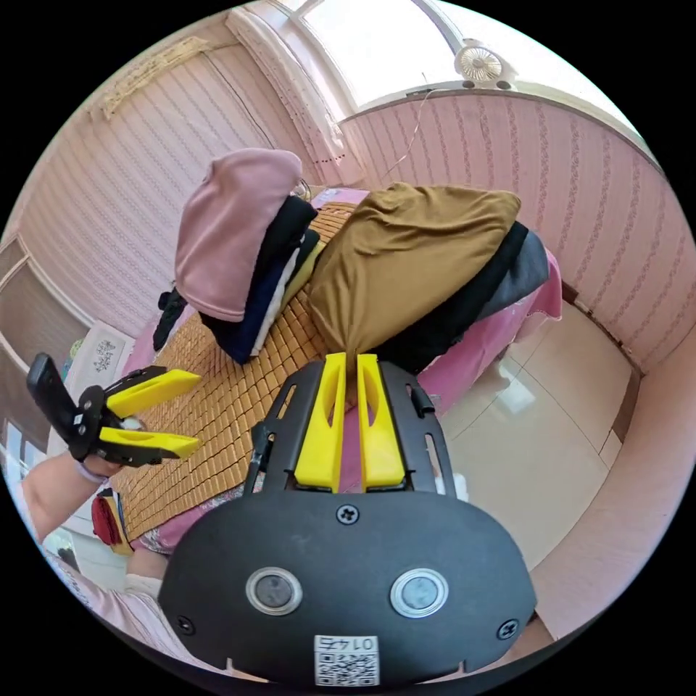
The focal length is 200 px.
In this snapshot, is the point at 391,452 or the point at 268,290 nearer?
the point at 391,452

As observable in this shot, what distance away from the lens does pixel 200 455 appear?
11.53 inches

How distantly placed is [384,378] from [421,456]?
4.1cm

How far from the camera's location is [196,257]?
247 mm

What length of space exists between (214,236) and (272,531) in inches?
13.73

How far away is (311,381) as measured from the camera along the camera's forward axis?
95 millimetres

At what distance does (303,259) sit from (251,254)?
0.404 feet

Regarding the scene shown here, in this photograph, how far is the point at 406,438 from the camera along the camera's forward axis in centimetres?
6.8

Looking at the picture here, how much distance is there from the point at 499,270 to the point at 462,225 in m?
0.06

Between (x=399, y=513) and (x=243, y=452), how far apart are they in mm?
295

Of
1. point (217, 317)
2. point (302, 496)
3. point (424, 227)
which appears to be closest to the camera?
point (302, 496)

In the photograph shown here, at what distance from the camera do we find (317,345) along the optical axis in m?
0.30

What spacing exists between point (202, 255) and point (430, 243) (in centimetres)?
31.9

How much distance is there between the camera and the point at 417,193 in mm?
239

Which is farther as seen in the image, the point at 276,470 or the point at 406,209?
the point at 406,209

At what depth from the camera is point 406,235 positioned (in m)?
0.20

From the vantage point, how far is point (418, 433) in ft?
0.23

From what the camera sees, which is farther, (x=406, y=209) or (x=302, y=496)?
(x=406, y=209)

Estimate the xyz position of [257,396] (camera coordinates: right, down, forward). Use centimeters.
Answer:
(-13.9, 6.4, 30.4)

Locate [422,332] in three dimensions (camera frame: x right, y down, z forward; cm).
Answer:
(7.1, -2.2, 17.8)

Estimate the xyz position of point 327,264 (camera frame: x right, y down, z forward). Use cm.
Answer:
(-2.3, -11.8, 24.9)

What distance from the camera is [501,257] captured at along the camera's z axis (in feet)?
0.49

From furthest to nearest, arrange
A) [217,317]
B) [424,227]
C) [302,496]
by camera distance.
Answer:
[217,317]
[424,227]
[302,496]
